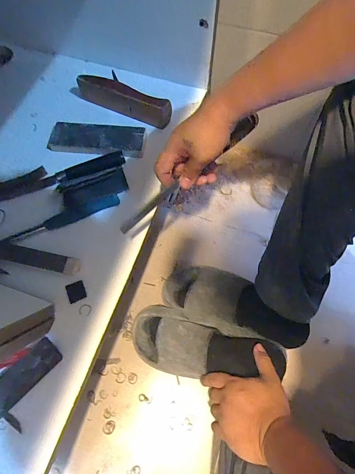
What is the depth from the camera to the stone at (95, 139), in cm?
55.8
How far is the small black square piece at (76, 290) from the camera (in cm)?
45.4
